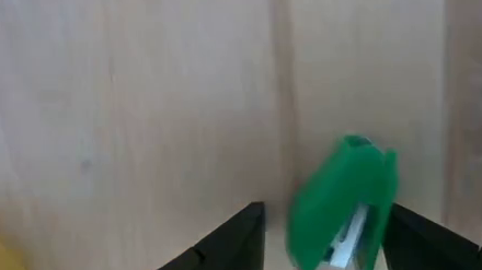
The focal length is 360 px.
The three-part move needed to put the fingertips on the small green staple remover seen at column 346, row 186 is 0.5 centimeters to the right, 1.4 centimeters up and 1.1 centimeters back.
